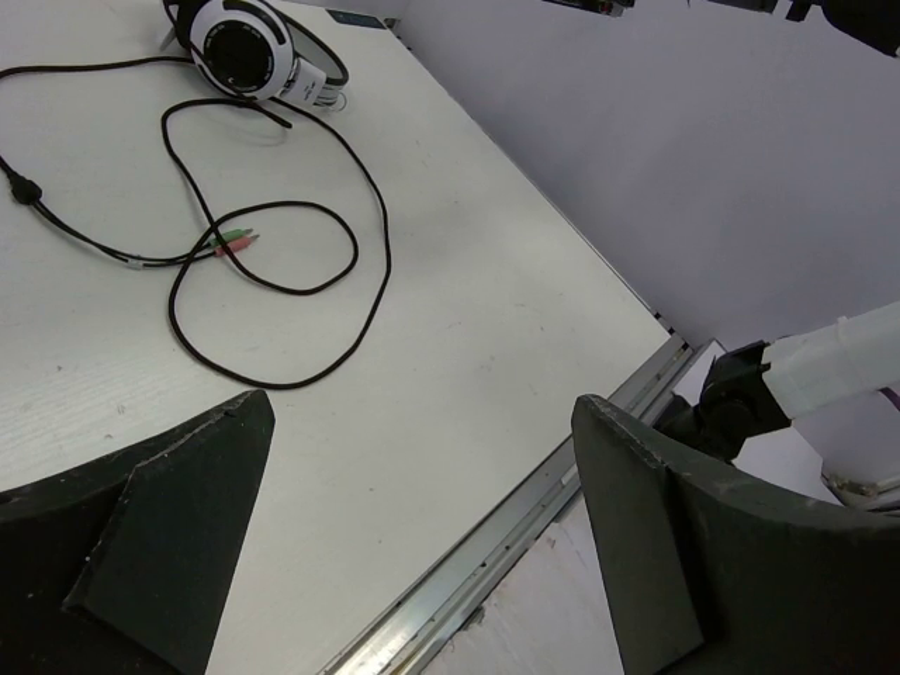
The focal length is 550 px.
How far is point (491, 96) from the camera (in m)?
0.893
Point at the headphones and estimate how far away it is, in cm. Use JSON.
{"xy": [248, 48], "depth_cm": 53.1}
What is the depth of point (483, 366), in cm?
54.2
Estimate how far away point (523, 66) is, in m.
0.846
